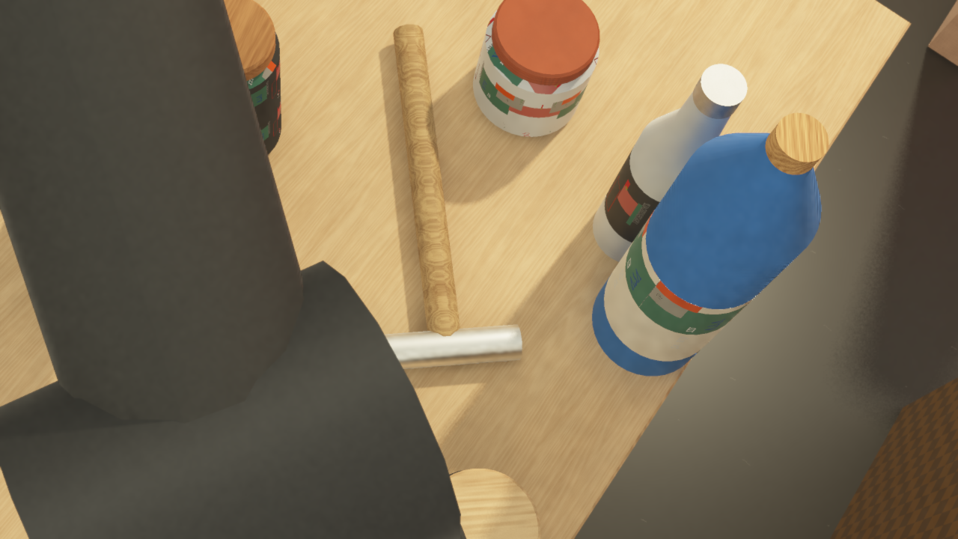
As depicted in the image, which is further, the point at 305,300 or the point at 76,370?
the point at 305,300

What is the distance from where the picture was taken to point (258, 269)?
0.356 meters

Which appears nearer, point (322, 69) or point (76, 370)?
point (76, 370)

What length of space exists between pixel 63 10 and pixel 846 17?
2.897 feet

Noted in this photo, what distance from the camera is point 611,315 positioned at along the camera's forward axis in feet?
2.886

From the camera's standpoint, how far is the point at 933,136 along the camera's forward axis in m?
1.796

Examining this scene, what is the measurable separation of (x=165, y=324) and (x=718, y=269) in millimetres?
447

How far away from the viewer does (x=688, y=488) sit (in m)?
1.543

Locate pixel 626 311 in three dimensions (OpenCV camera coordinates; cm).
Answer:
(10.4, 2.9, 85.0)

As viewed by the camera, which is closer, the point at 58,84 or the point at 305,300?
the point at 58,84

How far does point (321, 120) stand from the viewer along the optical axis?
96.0 cm

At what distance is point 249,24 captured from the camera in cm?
82.2

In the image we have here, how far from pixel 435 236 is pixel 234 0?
0.226m

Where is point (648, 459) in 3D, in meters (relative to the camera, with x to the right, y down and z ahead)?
(0.219, 0.245, 1.550)

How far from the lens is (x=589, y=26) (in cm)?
91.4

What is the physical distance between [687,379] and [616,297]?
76.8 cm

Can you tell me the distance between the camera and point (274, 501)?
0.347 meters
